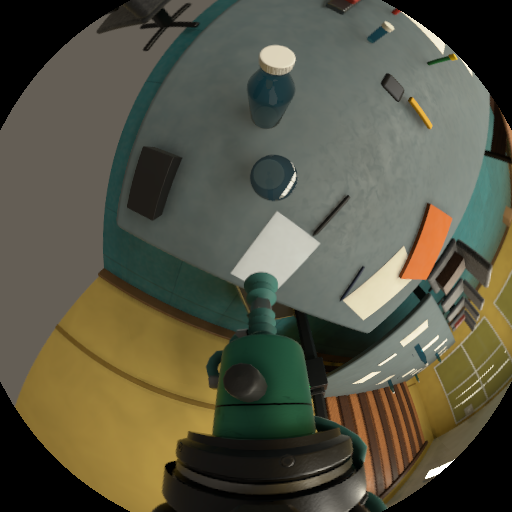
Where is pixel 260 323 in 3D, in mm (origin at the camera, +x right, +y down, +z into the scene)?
(2, 35, 84)

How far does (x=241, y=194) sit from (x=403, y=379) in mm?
4286

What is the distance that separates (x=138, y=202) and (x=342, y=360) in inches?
119.94

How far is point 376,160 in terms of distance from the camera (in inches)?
12.50

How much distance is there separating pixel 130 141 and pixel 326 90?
4.287 feet

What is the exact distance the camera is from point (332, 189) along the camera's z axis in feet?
1.21

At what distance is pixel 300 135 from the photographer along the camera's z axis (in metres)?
0.31

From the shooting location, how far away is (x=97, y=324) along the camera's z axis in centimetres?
98.0

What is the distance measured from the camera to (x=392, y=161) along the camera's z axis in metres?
0.31

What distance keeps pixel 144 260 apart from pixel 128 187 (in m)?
1.19

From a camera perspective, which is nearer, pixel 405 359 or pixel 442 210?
pixel 442 210

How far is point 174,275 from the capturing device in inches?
55.04

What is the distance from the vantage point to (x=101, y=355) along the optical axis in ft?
2.69

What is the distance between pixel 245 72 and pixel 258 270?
1.707 ft

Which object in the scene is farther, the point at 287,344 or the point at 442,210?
the point at 442,210

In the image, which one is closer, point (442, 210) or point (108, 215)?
point (442, 210)

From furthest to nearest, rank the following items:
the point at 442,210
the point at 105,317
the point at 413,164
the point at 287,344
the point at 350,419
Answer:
the point at 350,419
the point at 105,317
the point at 442,210
the point at 413,164
the point at 287,344

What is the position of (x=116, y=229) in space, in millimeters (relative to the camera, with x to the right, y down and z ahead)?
(-1245, -236, 1166)

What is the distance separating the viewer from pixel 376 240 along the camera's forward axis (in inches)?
17.00

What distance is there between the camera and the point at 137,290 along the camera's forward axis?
58.10 inches

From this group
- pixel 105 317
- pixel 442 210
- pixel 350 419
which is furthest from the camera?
pixel 350 419

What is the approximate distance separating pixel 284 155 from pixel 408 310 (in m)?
2.81

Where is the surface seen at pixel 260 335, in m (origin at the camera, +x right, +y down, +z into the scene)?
(0.002, 0.033, 0.065)
